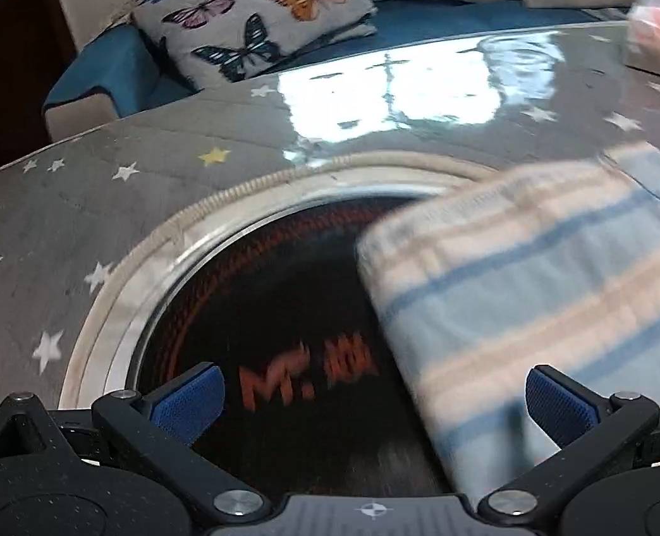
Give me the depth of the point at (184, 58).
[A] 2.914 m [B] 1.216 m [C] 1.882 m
B
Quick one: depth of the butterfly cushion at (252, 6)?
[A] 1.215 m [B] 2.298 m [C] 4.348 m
A
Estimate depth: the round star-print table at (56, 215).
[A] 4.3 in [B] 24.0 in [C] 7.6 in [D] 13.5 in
D
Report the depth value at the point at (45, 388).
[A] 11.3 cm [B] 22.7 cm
B
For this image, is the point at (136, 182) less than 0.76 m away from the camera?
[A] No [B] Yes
B
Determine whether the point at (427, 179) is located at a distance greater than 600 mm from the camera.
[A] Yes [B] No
B
